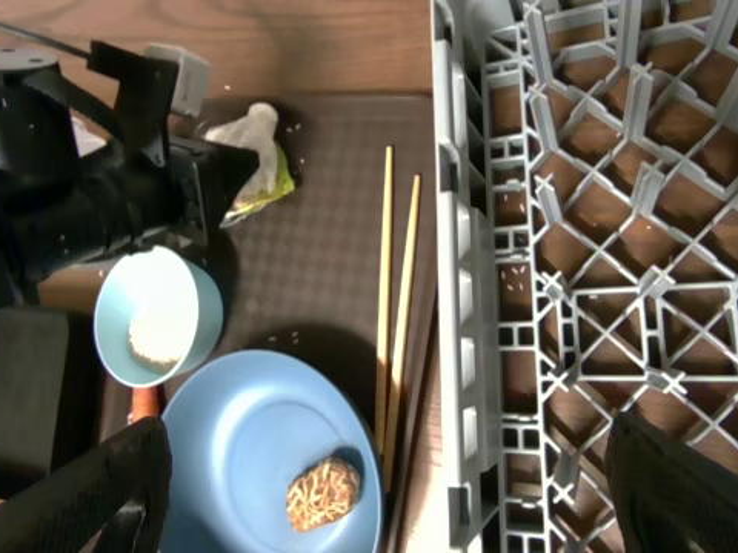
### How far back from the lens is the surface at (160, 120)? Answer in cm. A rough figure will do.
Around 34cm.

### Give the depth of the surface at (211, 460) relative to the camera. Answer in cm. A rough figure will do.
Around 42cm.

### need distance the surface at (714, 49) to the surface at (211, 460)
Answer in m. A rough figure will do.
Around 0.48m.

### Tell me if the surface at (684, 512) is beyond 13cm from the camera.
No.

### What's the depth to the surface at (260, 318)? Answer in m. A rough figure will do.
Around 0.44m.

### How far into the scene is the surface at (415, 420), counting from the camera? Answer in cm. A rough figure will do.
Around 37cm.

